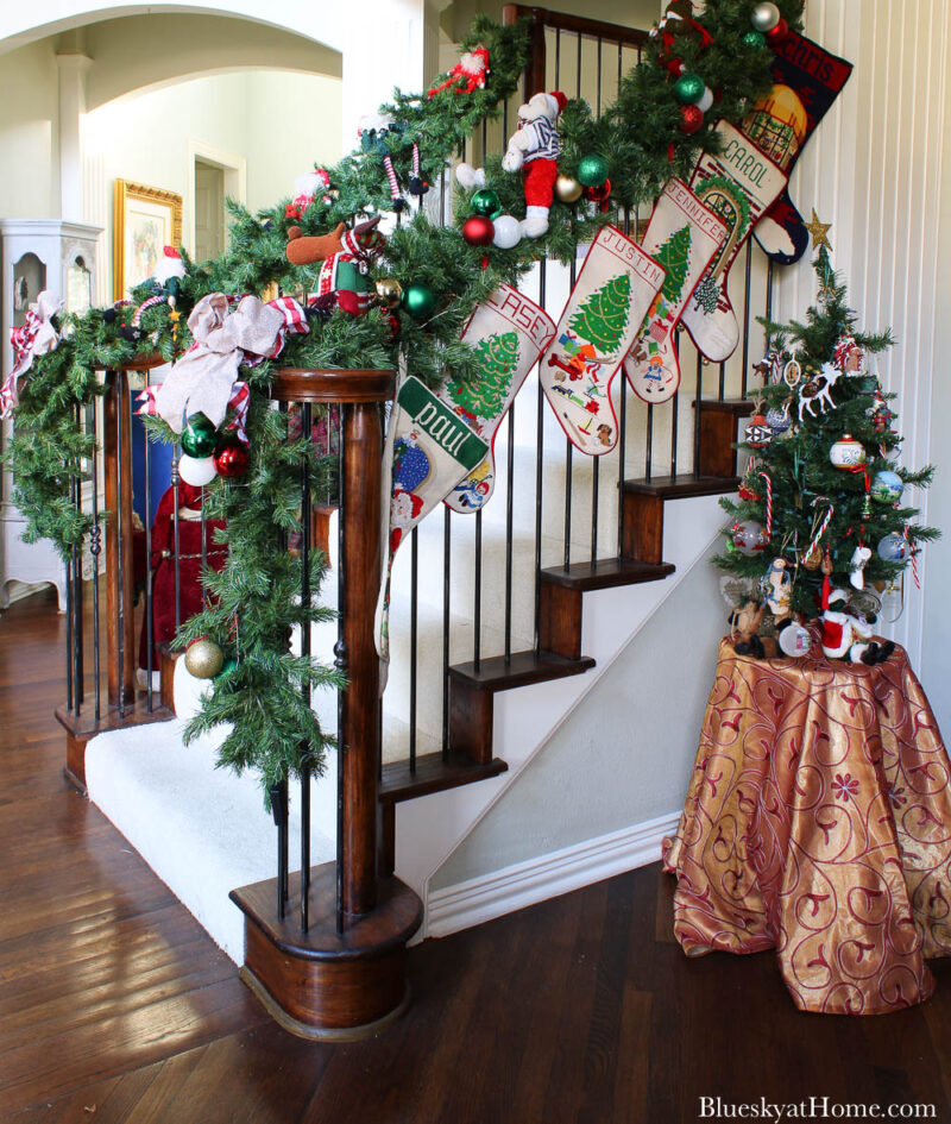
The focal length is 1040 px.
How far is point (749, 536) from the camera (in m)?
2.396
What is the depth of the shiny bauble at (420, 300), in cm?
195.0
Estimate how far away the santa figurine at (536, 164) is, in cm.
211.3
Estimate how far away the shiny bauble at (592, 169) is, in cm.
212.7
